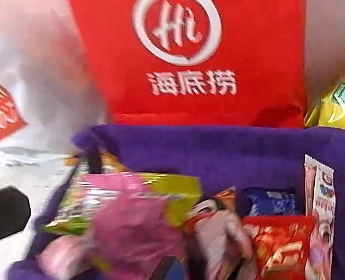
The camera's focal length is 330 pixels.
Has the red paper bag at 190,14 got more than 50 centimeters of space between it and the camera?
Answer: no
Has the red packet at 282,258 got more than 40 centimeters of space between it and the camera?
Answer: no
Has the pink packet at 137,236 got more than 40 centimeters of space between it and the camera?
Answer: no
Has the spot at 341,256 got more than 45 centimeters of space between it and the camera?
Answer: no
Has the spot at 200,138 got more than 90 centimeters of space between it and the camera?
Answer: no
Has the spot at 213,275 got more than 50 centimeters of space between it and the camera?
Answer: no
